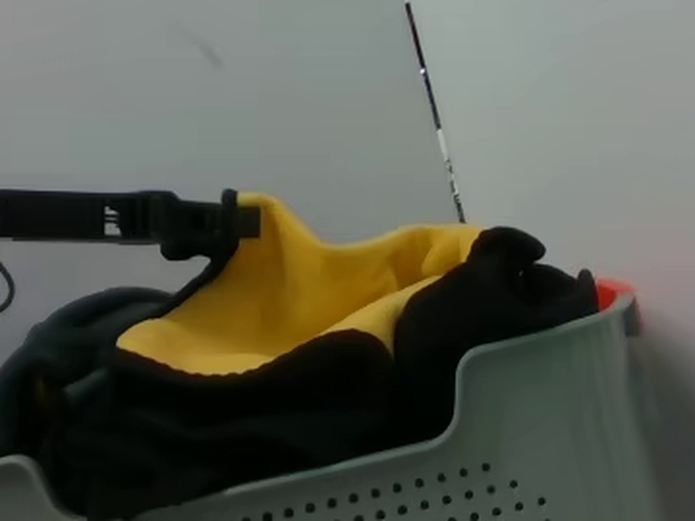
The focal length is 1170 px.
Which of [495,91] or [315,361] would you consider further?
[495,91]

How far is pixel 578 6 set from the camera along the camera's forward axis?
72.2cm

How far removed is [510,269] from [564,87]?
0.808 feet

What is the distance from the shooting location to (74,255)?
0.763 meters

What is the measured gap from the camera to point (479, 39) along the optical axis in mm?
816

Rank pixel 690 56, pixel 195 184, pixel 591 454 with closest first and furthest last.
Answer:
pixel 591 454, pixel 690 56, pixel 195 184

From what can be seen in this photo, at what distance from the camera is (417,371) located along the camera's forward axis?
53.1 cm

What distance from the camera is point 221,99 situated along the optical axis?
80.9cm

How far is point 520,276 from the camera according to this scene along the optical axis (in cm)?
55.9

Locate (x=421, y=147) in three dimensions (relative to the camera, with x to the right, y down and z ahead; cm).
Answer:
(5.5, -8.4, 86.3)

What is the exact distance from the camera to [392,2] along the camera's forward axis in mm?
864

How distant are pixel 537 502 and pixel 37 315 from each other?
367 millimetres

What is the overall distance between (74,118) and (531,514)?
1.354 ft

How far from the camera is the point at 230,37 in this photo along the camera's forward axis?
2.678 ft

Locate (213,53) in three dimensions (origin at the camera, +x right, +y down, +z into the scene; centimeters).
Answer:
(-9.3, -14.4, 81.0)

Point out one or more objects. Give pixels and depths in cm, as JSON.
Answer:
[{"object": "towel", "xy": [315, 296], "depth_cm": 64.9}, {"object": "panelled wall", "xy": [576, 26], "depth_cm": 72.8}]

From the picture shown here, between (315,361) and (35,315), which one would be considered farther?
(35,315)

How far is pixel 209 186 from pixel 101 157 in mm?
74
